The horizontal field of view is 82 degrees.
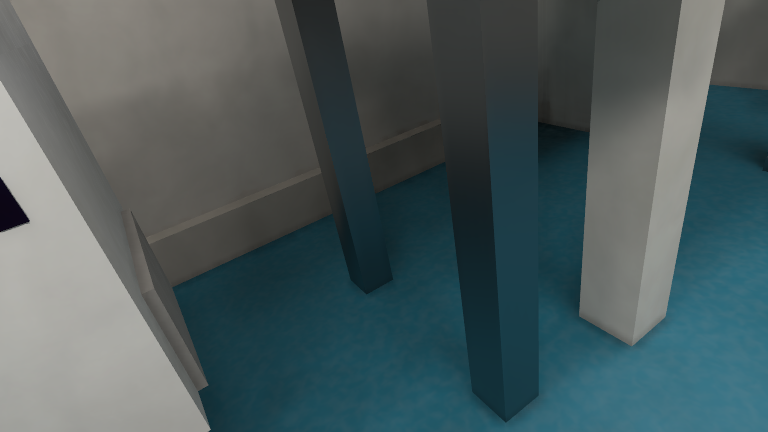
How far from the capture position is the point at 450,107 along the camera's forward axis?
102.5 centimetres

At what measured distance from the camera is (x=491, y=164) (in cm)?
99.5

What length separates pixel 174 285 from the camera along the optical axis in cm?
251.2

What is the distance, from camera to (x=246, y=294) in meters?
2.323

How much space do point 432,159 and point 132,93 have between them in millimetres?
1941

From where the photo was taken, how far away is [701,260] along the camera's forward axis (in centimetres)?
194.3

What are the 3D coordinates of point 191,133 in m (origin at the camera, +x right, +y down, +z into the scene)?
(-1.064, -0.456, 2.431)

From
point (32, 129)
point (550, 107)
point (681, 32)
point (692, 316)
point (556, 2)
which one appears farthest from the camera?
point (550, 107)

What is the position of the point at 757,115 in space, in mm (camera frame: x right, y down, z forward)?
(2607, -702, 3069)

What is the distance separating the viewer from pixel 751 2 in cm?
328.3

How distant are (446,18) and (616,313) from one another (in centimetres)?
127.1

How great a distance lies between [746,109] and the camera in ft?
10.442

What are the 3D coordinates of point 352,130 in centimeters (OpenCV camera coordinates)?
(-12.9, -35.0, 179.9)

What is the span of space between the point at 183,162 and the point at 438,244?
1.492 meters

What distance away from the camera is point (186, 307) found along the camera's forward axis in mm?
2318

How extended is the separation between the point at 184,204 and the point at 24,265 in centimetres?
185.3

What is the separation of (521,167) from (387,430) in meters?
1.015

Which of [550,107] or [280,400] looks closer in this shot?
[280,400]

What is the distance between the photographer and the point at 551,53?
3.318 metres

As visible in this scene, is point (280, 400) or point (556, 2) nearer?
point (280, 400)

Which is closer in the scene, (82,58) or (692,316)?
(692,316)

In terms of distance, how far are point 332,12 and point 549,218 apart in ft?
5.173

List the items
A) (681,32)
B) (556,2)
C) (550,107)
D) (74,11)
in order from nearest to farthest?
(681,32) < (74,11) < (556,2) < (550,107)
